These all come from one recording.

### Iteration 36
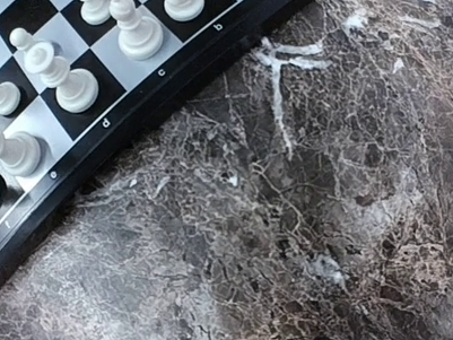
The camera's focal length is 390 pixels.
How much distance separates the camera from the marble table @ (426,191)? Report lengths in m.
Around 0.157 m.

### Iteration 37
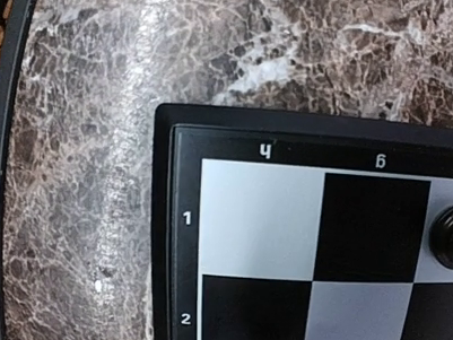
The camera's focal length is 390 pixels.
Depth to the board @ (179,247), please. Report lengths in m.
0.107 m, roughly.
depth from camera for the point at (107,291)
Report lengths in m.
0.128 m from the camera.
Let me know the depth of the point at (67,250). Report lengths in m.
I'd say 0.127 m.
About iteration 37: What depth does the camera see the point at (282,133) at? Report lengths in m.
0.100 m, roughly.

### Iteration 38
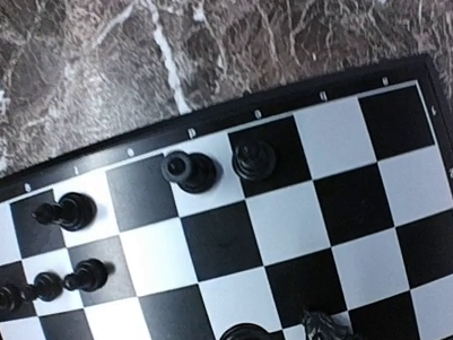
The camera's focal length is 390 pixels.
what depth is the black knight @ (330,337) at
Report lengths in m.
It's 0.155 m away.
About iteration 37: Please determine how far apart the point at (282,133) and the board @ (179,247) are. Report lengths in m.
Straight line: 0.042 m.
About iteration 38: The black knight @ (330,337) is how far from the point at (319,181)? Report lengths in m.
I get 0.070 m.
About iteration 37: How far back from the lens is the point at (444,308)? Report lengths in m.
The depth is 0.104 m.
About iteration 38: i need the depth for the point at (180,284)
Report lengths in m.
Looks like 0.175 m.
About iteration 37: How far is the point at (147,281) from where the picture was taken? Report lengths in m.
The depth is 0.126 m.
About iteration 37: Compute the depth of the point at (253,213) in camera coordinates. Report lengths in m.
Approximately 0.104 m.
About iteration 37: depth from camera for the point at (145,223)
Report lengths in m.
I'd say 0.124 m.
